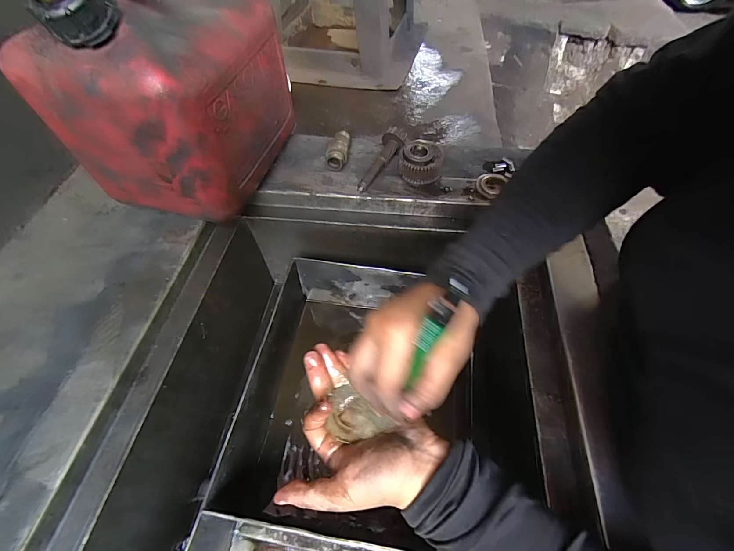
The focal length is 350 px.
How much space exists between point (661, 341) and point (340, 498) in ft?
0.76

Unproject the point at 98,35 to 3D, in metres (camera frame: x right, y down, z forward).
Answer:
(-0.230, -0.205, 0.300)

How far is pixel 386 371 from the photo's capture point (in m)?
0.24

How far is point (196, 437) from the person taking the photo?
0.46 meters

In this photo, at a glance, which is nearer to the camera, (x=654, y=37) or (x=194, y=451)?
(x=194, y=451)

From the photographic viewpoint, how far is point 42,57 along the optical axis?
0.31 meters

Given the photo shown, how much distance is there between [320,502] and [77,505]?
23.1cm

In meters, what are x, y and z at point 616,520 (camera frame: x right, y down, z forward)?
(0.183, 0.180, 0.257)

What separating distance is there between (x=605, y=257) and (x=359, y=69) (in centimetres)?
79.1

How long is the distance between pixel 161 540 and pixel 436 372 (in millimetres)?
394

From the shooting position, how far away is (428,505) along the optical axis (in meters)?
0.24

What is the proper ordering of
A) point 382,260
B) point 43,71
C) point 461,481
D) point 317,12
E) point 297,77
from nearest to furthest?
point 461,481 → point 43,71 → point 382,260 → point 297,77 → point 317,12

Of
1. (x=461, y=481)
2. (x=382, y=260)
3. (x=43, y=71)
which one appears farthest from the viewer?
(x=382, y=260)

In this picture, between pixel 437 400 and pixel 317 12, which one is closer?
pixel 437 400

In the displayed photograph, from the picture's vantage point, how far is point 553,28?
1113 millimetres

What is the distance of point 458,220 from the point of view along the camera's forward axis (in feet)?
1.62

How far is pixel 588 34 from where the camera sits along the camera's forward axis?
3.592 ft

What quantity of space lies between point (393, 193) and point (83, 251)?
403mm

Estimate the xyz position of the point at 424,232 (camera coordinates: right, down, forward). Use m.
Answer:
(0.080, -0.060, 0.492)

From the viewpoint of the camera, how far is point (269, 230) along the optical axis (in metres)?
0.53

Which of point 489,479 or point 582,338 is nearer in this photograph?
point 489,479

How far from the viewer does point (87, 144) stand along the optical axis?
37.3 cm

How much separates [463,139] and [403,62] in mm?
357
